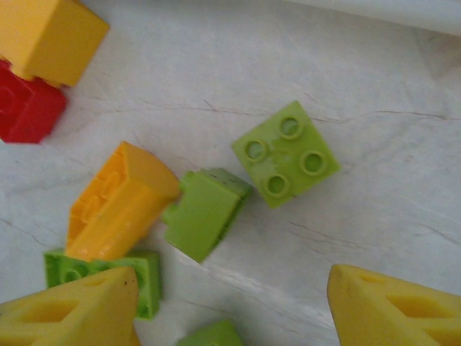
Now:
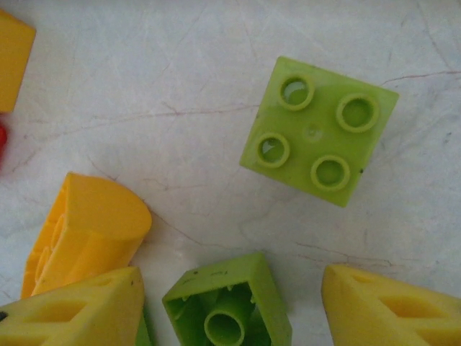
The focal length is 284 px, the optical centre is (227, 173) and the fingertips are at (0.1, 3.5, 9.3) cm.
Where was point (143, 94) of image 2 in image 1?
[189, 91]
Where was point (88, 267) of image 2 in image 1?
[133, 213]
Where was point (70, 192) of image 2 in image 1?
[127, 155]
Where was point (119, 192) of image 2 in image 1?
[158, 163]
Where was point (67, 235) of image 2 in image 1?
[128, 184]
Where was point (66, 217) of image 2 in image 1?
[126, 172]
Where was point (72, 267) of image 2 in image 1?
[123, 210]
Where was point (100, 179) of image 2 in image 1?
[144, 150]
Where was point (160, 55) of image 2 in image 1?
[209, 64]
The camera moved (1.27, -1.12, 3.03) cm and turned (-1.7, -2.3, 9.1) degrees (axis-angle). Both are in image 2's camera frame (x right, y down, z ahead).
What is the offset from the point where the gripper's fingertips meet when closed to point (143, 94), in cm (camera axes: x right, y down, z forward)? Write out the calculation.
Same point in image 1: (189, 91)
Lens distortion: small
Without the rotation = (189, 91) rotated by (1.7, 2.3, -9.1) degrees = (187, 88)
Shift in x = 187 - 143 = 44 px
Pixels from centre = 187 - 227 = -40 px
Depth = (focal length × move right - pixels from centre × move ahead) / shift = (284 × 1.27 - (-40) × 3.03) / 44 = (360.68 - (-121.2)) / 44 = 481.88 / 44 = 11.0 cm
Right of the camera = (x - centre x) × depth / focal length = (143 - 227) × 11.0 / 284 = -3.3 cm
Down from the camera = (y - centre y) × depth / focal length = (94 - 173) × 11.0 / 284 = -3.1 cm
Offset = (right, down, depth) - fingertips = (-3.3, -3.1, 11.0) - (0.1, 3.5, 9.3) = (-3.4, -6.6, 1.7) cm
Between the fingers? no
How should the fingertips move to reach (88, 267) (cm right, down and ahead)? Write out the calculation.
Same point in image 1: (133, 213)
Lens distortion: small
Without the rotation = (133, 213) rotated by (1.7, 2.3, -9.1) degrees = (153, 217)
Shift in x = 153 - 88 = 65 px
Pixels from centre = 153 - 227 = -74 px
Depth = (focal length × move right - pixels from centre × move ahead) / shift = (284 × 1.27 - (-74) × 3.03) / 65 = (360.68 - (-224.22)) / 65 = 584.9 / 65 = 9.0 cm
Right of the camera = (x - centre x) × depth / focal length = (88 - 227) × 9.0 / 284 = -4.4 cm
Down from the camera = (y - centre y) × depth / focal length = (267 - 173) × 9.0 / 284 = 3.0 cm
Offset = (right, down, depth) - fingertips = (-4.4, 3.0, 9.0) - (0.1, 3.5, 9.3) = (-4.5, -0.5, -0.3) cm
Between the fingers? maybe
